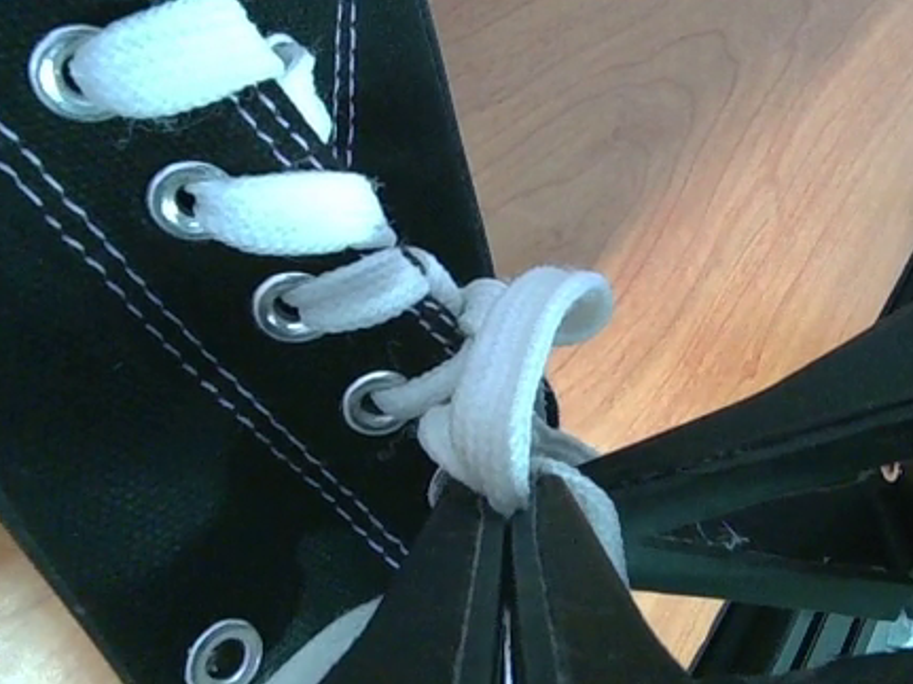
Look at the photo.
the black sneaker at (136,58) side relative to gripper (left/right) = Left.
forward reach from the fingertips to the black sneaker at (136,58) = 0.005 m.
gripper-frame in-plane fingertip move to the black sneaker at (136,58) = 0.035 m to the left, 0.053 m up.
